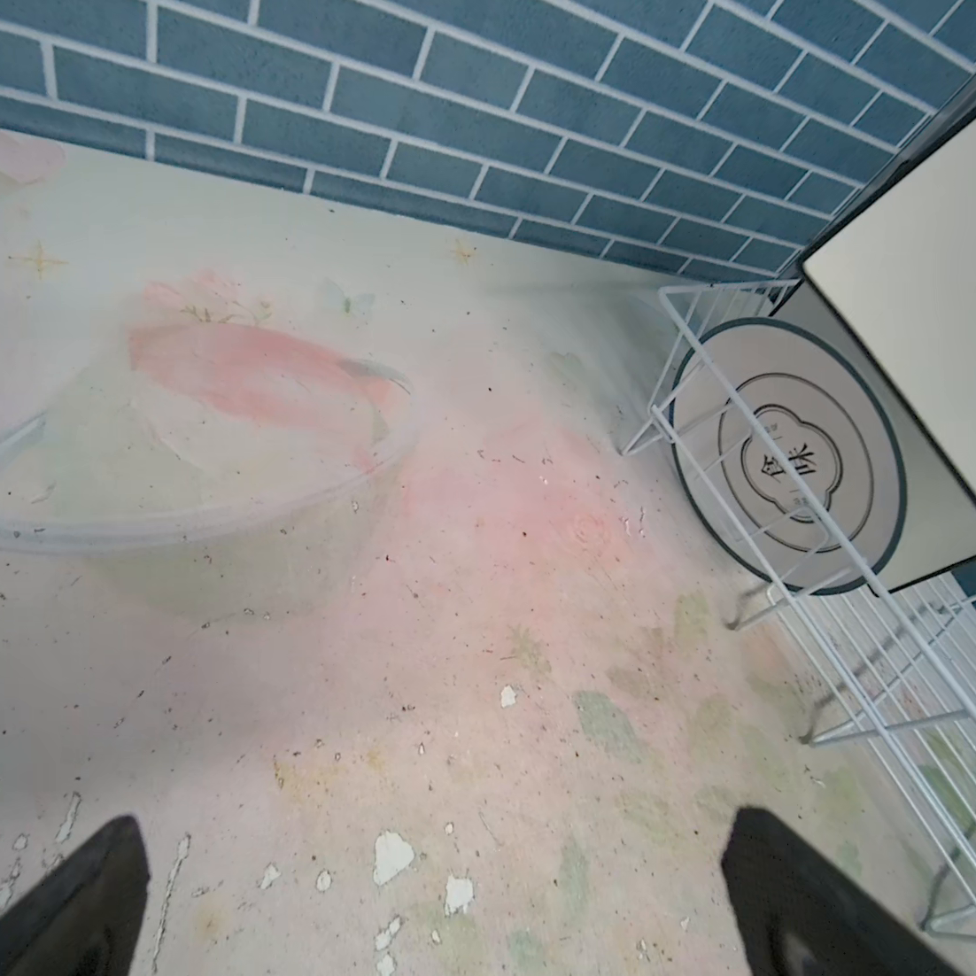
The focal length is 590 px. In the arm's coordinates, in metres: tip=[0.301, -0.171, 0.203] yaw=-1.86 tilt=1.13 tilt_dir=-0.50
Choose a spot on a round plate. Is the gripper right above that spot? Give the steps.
Round plate: at (815, 406)
Going straight down, the gripper lands at: (236, 912)
Gap right in the picture: about 0.282 m
Gap up in the picture: about 0.237 m
Picture right, in the arm's axes = (cos(yaw), sin(yaw)) = (cos(-1.86), sin(-1.86)) = (-0.285, -0.958)
Picture up, in the arm's axes = (-sin(yaw), cos(yaw)) = (0.958, -0.285)
Move = gap right * picture right + gap up * picture up = 0.282 * (-0.285, -0.958) + 0.237 * (0.958, -0.285) = (0.147, -0.338) m
Goal = tip + move = (0.301, -0.171) + (0.147, -0.338) = (0.448, -0.509) m
Length of the move = sqrt(0.147^2 + (-0.338)^2) = 0.369 m
Lined up (within 0.02 m)? 0.369 >= 0.02, so no
